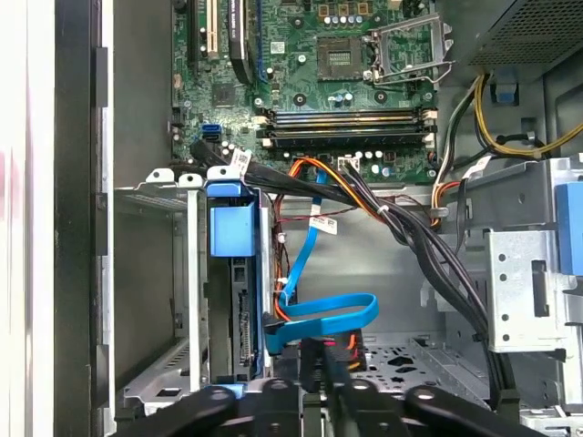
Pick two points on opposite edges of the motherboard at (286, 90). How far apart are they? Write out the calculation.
Physical size ≈ 24.3 cm
Endpoints: (173, 89), (435, 92)
Size in the image = √((435 - 173)² + (92 - 89)²) = 262 px
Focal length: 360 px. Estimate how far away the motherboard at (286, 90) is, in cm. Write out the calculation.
Depth = focal length · physical size / size in the image = 360 · 24.3 / 262 = 33.4 cm
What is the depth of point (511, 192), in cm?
21.7
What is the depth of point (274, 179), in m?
0.27
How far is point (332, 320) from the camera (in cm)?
19.1
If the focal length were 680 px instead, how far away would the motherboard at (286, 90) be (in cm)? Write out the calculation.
Depth = focal length · physical size / size in the image = 680 · 24.3 / 262 = 63.1 cm
